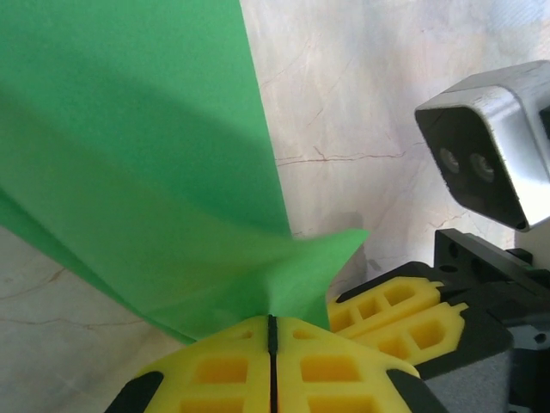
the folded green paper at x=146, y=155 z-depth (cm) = 7.7
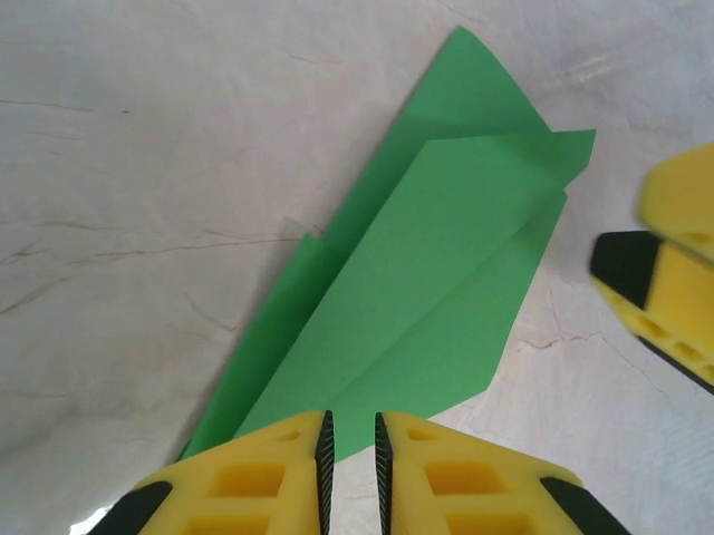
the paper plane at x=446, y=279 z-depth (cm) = 14.6
